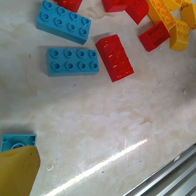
(1) Could a parallel gripper set to 20 millimeters close around the red brick at pixel column 114, row 57? Answer yes or no.
Solution: No.
(2) how big is the red brick at pixel column 114, row 57 lengthwise
No need to be exact.
Solution: 64 millimeters.
(3) I need to know which is nearer the camera, the small blue lego at pixel column 17, row 141 or the red brick at pixel column 114, row 57.
Solution: The small blue lego.
